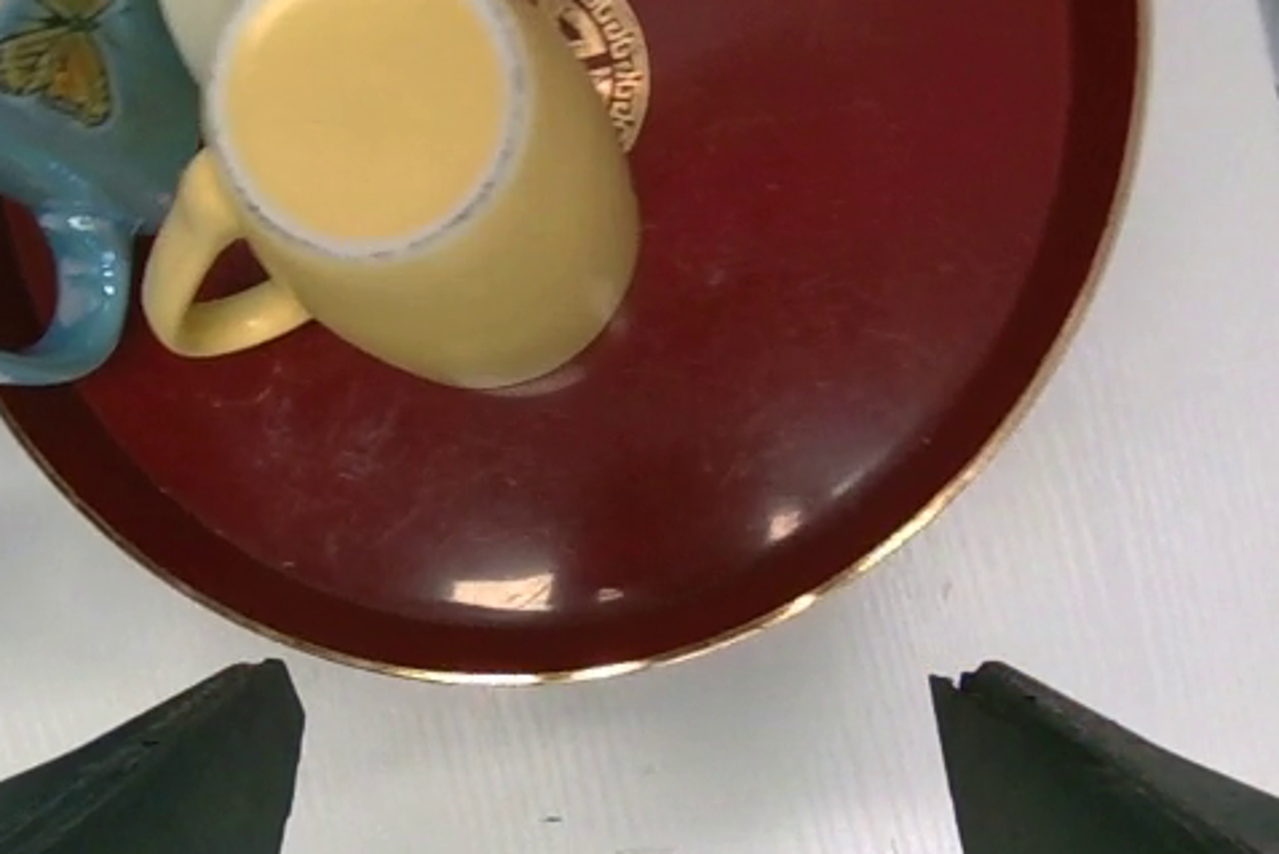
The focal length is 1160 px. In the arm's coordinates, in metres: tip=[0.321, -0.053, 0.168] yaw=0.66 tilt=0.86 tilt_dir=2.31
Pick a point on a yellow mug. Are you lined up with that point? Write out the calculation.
Yellow mug: pixel (413, 175)
Where the gripper would land if it went straight down: (673, 603)
Offset right in the image: about -0.038 m
Offset up in the image: about 0.079 m
Image right, in the arm's axes = (cos(yaw), sin(yaw)) = (cos(0.66), sin(0.66)) = (0.790, 0.613)
Image up, in the arm's axes = (-sin(yaw), cos(yaw)) = (-0.613, 0.790)
Move = offset right * image right + offset up * image up = -0.038 * (0.790, 0.613) + 0.079 * (-0.613, 0.790) = (-0.078, 0.039) m
Target = tip + move = (0.321, -0.053) + (-0.078, 0.039) = (0.243, -0.014) m
Length of the move = sqrt((-0.078)^2 + 0.039^2) = 0.087 m
Lined up (within 0.02 m)? 0.087 >= 0.02, so no
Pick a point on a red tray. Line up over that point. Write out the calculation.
Red tray: pixel (563, 528)
Where the gripper would land if it went straight down: (673, 603)
Offset right in the image: about -0.029 m
Offset up in the image: about 0.019 m
Image right, in the arm's axes = (cos(yaw), sin(yaw)) = (cos(0.66), sin(0.66)) = (0.790, 0.613)
Image up, in the arm's axes = (-sin(yaw), cos(yaw)) = (-0.613, 0.790)
Move = offset right * image right + offset up * image up = -0.029 * (0.790, 0.613) + 0.019 * (-0.613, 0.790) = (-0.035, -0.003) m
Target = tip + move = (0.321, -0.053) + (-0.035, -0.003) = (0.286, -0.056) m
Length of the move = sqrt((-0.035)^2 + (-0.003)^2) = 0.035 m
Lined up to begin with (within 0.02 m)? 0.035 >= 0.02, so no
